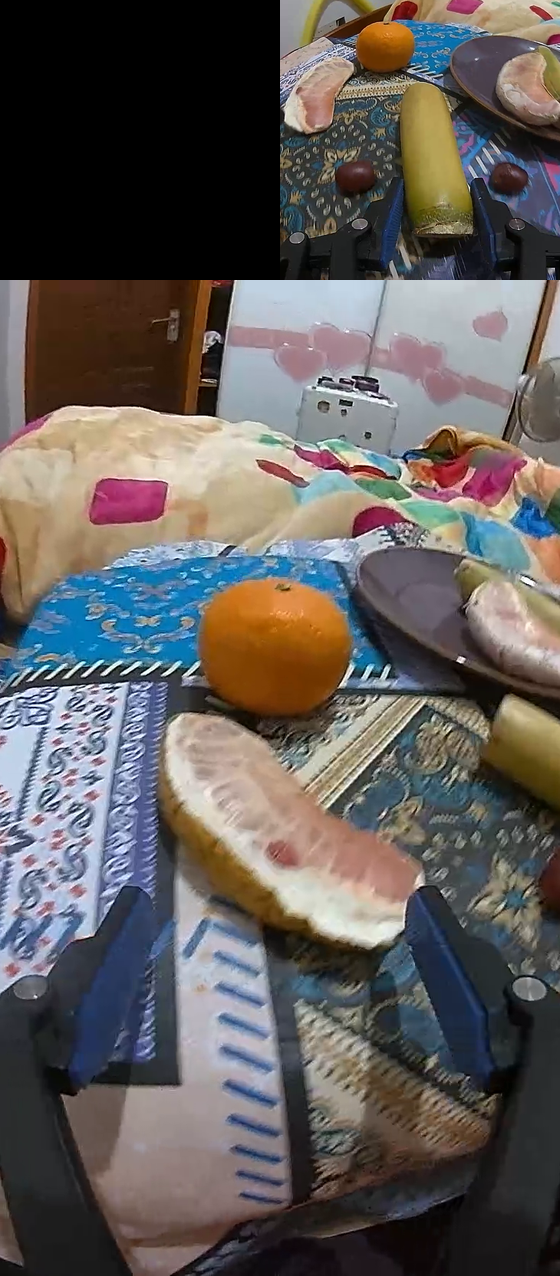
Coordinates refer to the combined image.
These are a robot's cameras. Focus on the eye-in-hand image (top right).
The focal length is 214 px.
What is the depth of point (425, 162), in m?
0.111
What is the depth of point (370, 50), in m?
0.199
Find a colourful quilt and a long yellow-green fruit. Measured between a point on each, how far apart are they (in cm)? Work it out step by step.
Colourful quilt: at (493, 1), depth: about 50.2 cm
Long yellow-green fruit: at (433, 158), depth: about 11.3 cm
Gap in the image plane: about 41.8 cm
Depth gap = 50.2 - 11.3 = 38.9 cm
Total distance = sqrt(gap in the image plane^2 + depth gap^2) = sqrt(41.8^2 + 38.9^2) = 57.1 cm
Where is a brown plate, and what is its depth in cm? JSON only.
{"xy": [477, 66], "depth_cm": 22.0}
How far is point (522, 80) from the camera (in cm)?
16.3
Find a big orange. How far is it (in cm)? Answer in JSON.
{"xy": [385, 46], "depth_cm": 19.5}
